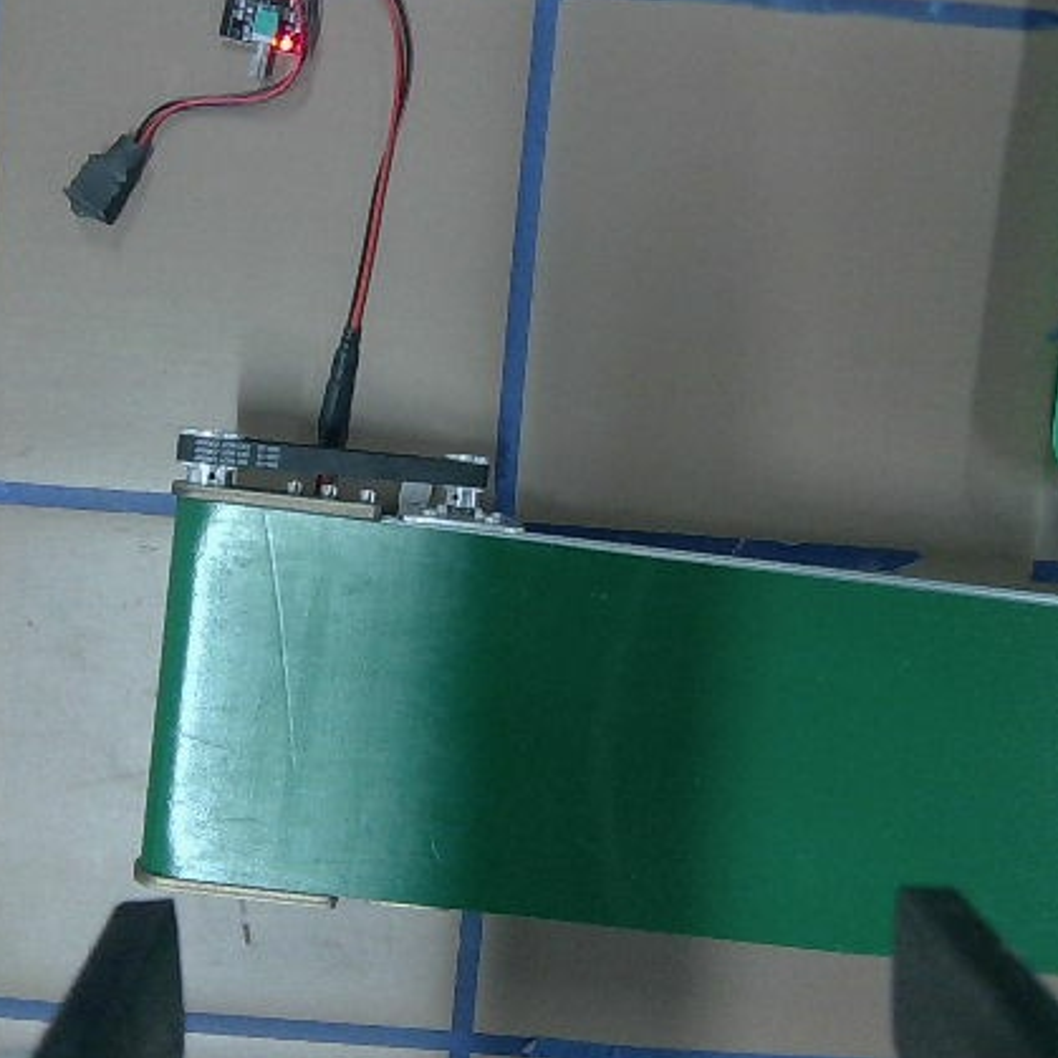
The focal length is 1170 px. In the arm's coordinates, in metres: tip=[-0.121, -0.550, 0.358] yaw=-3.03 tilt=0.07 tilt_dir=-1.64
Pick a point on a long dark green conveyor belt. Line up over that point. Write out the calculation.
Long dark green conveyor belt: at (410, 715)
Spot straight below the gripper: (465, 616)
Offset right in the image ≈ -0.022 m
Offset up in the image ≈ -0.039 m
Image right, in the arm's axes = (cos(yaw), sin(yaw)) = (cos(-3.03), sin(-3.03)) = (-0.994, -0.111)
Image up, in the arm's axes = (-sin(yaw), cos(yaw)) = (0.111, -0.994)
Move = offset right × image right + offset up × image up = -0.022 × (-0.994, -0.111) + (-0.039) × (0.111, -0.994) = (0.018, 0.041) m
New position = tip + move = (-0.121, -0.550) + (0.018, 0.041) = (-0.103, -0.509) m
Length of the move = √(0.018² + 0.041²) = 0.045 m
Lined up before the move (within 0.02 m)? 0.045 ≥ 0.02, so no
